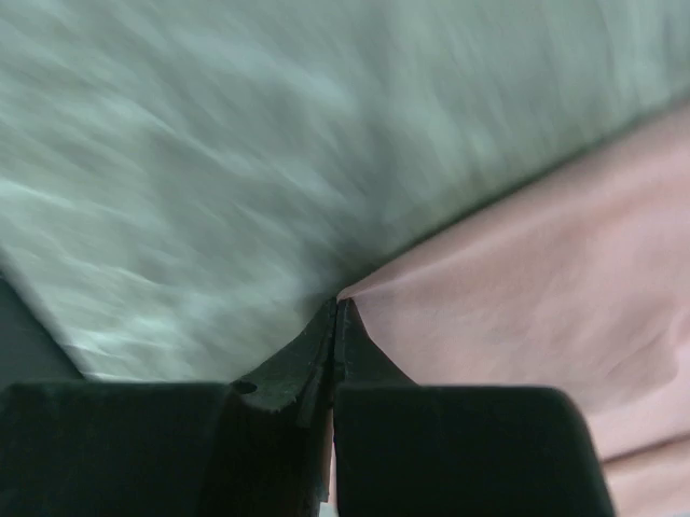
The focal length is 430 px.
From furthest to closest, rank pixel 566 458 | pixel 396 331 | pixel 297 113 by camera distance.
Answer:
pixel 396 331 → pixel 297 113 → pixel 566 458

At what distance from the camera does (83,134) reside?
115 mm

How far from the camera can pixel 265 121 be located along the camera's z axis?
0.377ft

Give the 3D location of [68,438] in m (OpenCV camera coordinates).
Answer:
(-0.021, 0.014, 0.032)

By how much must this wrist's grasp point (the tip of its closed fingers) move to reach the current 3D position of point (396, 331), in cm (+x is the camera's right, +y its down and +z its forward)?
(2.2, 1.0, 1.4)

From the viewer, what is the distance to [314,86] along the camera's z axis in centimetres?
11.0

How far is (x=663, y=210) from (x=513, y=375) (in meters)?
0.087

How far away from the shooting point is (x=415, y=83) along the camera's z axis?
0.110 meters

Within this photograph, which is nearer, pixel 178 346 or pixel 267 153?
pixel 267 153

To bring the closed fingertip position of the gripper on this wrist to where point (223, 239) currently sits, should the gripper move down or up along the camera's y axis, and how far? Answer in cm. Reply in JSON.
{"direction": "up", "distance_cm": 2.4}

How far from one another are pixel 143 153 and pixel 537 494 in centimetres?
12.4

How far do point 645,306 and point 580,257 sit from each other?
1.54 inches

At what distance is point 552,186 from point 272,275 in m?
0.095

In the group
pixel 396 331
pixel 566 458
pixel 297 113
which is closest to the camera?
pixel 566 458

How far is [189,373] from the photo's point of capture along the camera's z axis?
179mm

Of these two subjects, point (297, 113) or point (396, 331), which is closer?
point (297, 113)

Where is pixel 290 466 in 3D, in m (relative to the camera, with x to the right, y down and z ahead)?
(-0.009, 0.029, 0.058)

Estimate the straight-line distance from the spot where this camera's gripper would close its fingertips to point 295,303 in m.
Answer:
0.017

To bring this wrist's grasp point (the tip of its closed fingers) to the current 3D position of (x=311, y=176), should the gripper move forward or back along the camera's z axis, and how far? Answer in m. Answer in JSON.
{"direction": "back", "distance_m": 0.024}

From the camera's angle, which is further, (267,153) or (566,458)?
(267,153)

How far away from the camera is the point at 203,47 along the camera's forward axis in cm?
10.3

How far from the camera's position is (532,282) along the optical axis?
0.150 metres

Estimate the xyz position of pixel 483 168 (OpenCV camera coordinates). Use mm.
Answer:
(39, -26, 125)

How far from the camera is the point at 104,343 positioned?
166 millimetres

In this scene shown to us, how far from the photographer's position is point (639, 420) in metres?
0.207

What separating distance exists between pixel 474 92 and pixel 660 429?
0.682 ft

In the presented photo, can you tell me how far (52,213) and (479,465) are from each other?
14.6 centimetres
